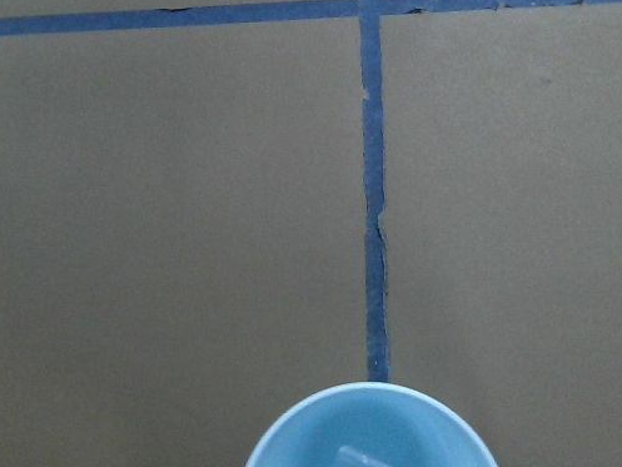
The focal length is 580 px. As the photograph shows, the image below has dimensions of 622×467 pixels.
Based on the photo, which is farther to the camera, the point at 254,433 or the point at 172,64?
the point at 172,64

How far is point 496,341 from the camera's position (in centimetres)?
24.6

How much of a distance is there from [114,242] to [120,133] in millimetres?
53

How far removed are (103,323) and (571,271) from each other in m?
0.208

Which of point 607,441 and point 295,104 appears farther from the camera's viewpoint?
point 295,104

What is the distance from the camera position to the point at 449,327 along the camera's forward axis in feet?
0.817

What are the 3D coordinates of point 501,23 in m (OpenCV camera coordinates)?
(0.089, -0.098, 0.272)

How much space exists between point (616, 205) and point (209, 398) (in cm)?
19.7

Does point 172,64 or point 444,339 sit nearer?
point 444,339

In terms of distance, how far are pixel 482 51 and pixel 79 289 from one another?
216mm

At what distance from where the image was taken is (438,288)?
25.2 cm

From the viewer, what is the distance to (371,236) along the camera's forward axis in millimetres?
259

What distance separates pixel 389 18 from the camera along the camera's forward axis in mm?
277

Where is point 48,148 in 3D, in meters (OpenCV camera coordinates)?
(-0.126, -0.041, 0.278)

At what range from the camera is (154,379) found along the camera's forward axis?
0.834ft

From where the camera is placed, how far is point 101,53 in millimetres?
285

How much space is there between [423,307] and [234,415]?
0.094 meters

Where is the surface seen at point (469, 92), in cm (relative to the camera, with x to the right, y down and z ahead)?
(7.3, -6.5, 26.7)

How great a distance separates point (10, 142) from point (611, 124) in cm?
28.0

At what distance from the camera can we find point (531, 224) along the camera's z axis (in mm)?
254

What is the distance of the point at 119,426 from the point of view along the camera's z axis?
252 mm
